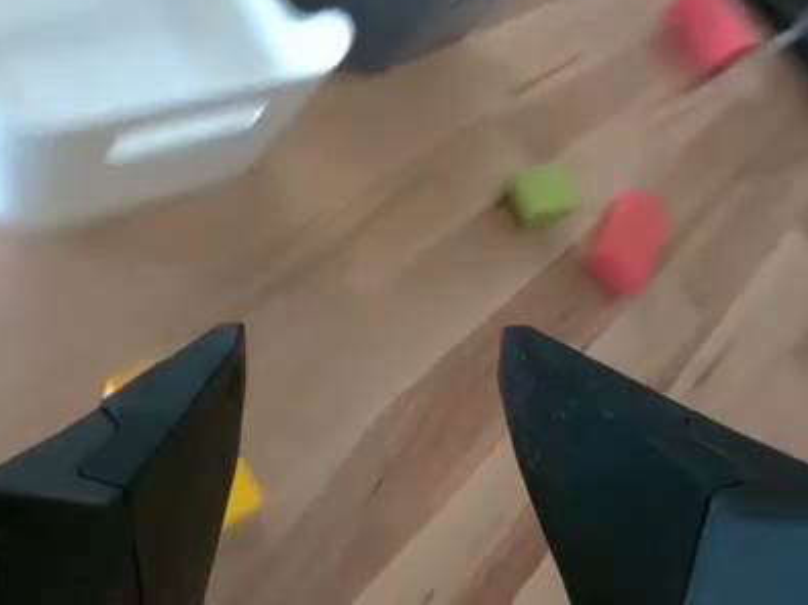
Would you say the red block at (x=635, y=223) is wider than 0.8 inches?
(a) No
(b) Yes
b
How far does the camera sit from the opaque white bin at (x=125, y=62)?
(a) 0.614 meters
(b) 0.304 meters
b
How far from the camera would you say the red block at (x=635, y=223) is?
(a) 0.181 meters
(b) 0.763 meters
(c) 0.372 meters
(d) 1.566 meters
c
